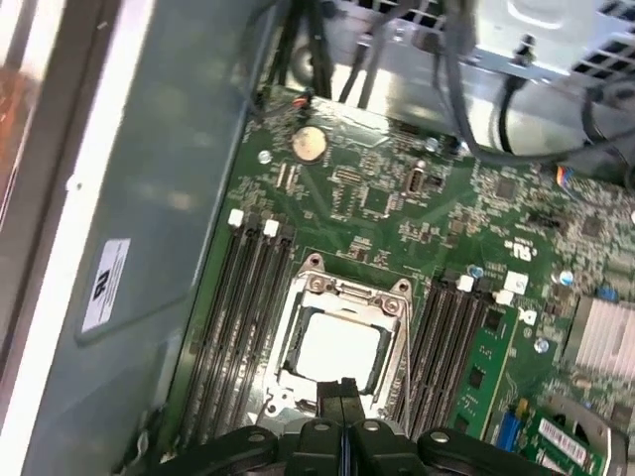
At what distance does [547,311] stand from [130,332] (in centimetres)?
23.2

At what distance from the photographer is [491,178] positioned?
0.784ft

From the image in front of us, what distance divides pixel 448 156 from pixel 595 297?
121 millimetres

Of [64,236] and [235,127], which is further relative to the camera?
[235,127]

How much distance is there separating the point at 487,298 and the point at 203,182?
0.17 metres

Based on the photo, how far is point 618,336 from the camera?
9.08 inches

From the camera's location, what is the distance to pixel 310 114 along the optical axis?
0.24 m

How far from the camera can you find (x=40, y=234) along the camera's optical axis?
8.7 cm

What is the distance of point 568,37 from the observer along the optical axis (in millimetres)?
157

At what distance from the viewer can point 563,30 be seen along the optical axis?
156 millimetres

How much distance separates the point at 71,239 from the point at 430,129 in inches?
8.12

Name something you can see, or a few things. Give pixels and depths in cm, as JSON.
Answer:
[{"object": "white sticker", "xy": [104, 283], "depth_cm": 12.6}, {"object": "finned heat sink", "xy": [599, 332], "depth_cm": 23.0}, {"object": "chip", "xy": [337, 346], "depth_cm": 23.1}, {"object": "cover", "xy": [349, 295], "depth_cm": 23.3}, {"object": "coin battery", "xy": [309, 143], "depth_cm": 23.2}]

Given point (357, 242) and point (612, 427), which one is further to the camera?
point (357, 242)

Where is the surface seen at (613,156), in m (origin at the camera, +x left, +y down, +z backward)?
(-0.180, -0.052, -0.235)

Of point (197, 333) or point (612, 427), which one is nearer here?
point (612, 427)

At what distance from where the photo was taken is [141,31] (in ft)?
0.29

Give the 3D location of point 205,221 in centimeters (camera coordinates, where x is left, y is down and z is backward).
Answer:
(6.2, -1.2, -22.3)

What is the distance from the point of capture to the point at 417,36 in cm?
24.9
